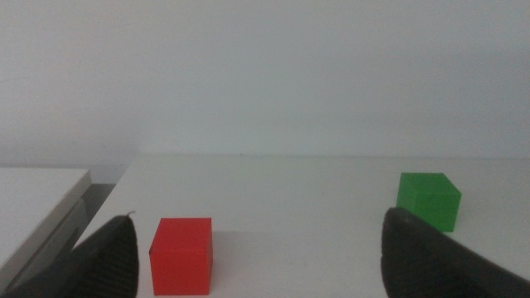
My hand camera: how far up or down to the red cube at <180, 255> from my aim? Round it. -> down 15cm
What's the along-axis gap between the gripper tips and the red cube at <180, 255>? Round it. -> approx. 19cm
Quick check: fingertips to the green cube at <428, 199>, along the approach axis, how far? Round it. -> approx. 28cm
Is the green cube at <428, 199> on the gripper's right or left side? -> right
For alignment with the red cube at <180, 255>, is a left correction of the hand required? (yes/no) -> yes
